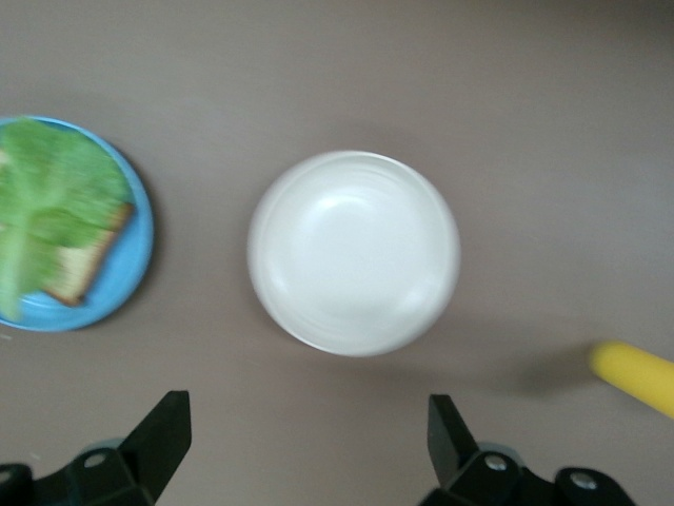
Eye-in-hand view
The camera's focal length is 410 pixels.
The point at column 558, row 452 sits 0.45 metres from the camera.
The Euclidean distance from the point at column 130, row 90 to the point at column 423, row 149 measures 0.30 metres.
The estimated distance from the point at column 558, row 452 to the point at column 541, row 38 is 0.44 metres.
